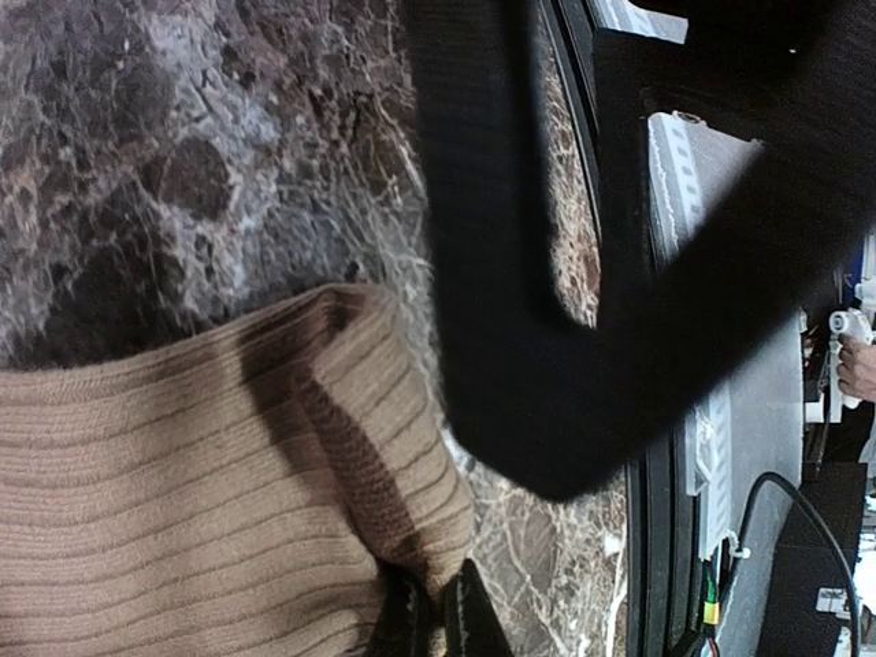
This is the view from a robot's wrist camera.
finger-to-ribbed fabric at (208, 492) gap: 53 mm
